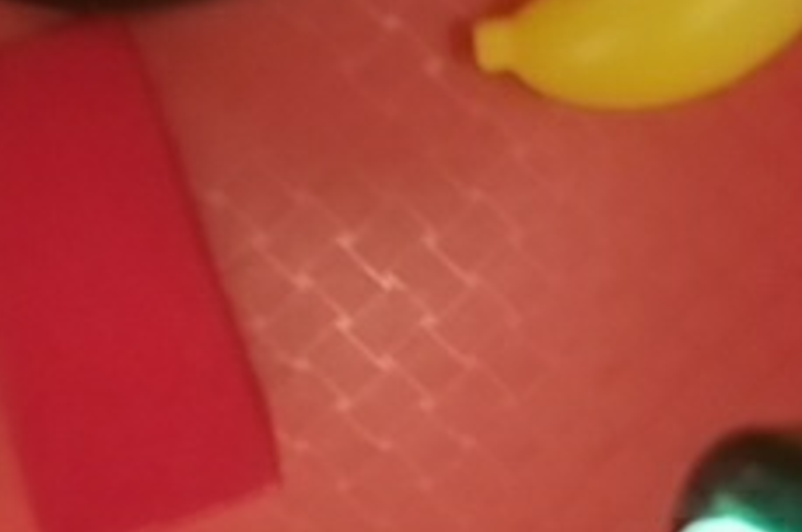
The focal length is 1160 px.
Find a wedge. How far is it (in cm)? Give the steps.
Location: (103, 281)
Edges: (25, 39), (168, 522)
Span in pixels = sqrt((168 - 25)**2 + (522 - 39)**2) = 504 px
Physical span ~ 6.5 cm
Distance from the camera = focal length * physical span / span in pixels = 1160 * 6.5 / 504 = 15.0 cm
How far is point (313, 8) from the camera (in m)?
0.158
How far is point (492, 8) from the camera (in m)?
0.159
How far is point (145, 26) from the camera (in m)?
0.156
